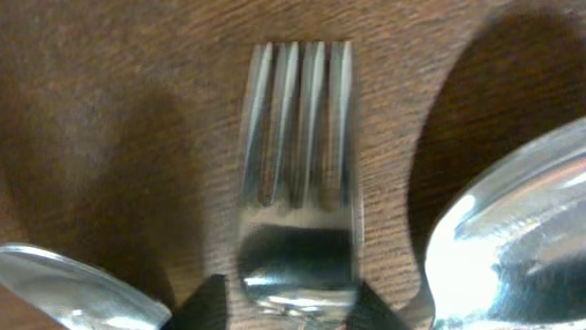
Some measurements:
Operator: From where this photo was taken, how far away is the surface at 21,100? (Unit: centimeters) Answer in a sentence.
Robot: Measured from the camera, the surface at 21,100 is 9.7 cm away.
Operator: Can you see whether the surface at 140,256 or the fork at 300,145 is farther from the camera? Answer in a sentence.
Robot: Measured from the camera, the farther of the surface at 140,256 and the fork at 300,145 is the surface at 140,256.
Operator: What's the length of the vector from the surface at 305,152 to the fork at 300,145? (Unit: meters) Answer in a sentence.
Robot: Taking depth into account, the surface at 305,152 and the fork at 300,145 are 0.002 m apart.
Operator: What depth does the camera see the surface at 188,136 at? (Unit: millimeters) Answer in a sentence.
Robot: The distance between the lens and the surface at 188,136 is 92 mm.
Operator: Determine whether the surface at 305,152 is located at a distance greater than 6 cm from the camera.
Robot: Yes.
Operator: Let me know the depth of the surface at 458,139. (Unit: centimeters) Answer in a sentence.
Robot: Along the camera's viewing axis, the surface at 458,139 is 8.1 cm out.
